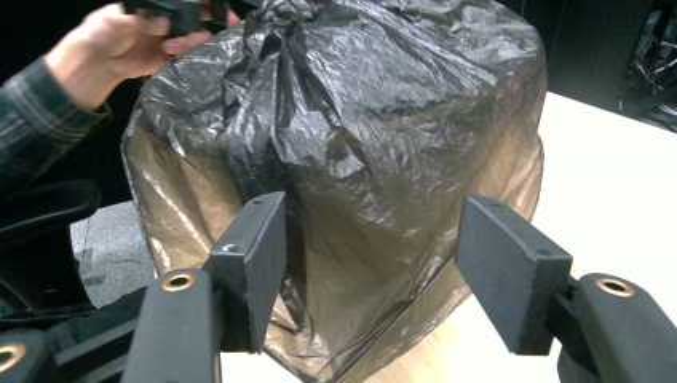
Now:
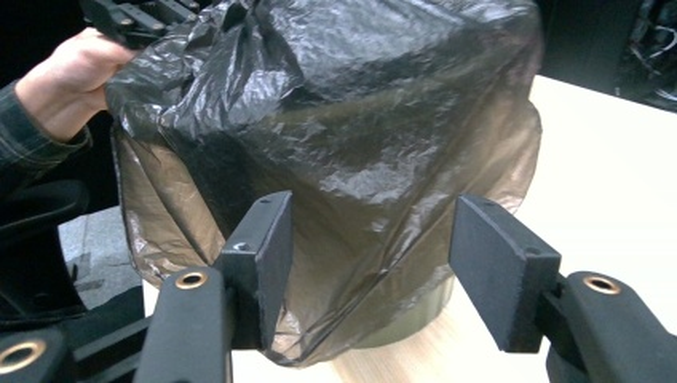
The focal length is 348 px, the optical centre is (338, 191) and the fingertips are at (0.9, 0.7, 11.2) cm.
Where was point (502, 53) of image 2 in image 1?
[514, 95]
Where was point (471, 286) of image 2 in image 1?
[480, 288]
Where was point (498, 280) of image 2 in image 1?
[508, 281]
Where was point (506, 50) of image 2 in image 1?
[518, 92]
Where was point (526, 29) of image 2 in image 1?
[534, 72]
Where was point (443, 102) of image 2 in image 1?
[464, 143]
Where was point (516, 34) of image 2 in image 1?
[526, 77]
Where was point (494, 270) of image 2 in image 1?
[503, 271]
